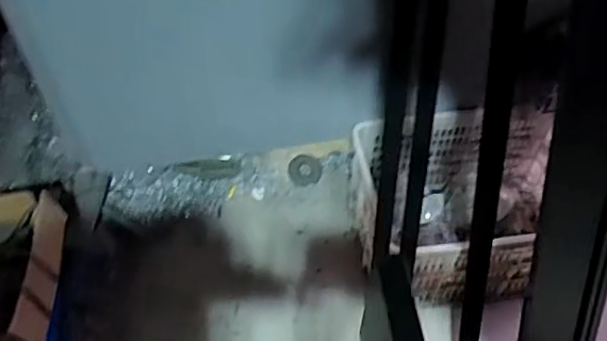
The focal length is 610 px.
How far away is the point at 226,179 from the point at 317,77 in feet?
1.47

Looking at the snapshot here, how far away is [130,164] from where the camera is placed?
60.21 inches

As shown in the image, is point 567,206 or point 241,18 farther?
point 241,18

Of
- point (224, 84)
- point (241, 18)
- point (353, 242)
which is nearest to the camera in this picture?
point (241, 18)

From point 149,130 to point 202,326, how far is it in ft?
1.57

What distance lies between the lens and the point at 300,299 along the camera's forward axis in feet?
4.70

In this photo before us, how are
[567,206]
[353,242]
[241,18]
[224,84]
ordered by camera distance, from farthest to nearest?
[353,242] > [224,84] > [241,18] > [567,206]

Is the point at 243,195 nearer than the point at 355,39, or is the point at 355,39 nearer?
the point at 355,39

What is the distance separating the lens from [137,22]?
126.4 cm

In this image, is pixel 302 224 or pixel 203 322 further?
pixel 302 224

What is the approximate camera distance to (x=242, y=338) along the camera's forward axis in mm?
1372

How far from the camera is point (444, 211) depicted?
1497 millimetres

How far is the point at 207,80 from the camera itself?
138.4 centimetres

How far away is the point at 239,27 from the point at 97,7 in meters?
0.29

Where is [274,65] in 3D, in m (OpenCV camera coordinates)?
(-0.064, -0.230, 1.336)

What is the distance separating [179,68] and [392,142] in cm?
52.9

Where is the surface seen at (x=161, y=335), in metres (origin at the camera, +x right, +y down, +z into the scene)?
(-0.318, 0.369, 1.364)

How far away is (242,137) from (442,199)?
0.52m

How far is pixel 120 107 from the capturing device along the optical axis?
1.41 meters

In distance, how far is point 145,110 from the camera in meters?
1.43

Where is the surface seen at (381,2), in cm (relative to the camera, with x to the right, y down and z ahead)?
(15.5, -33.2, 120.7)

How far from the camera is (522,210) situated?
1.53 metres

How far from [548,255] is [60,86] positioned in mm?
1087
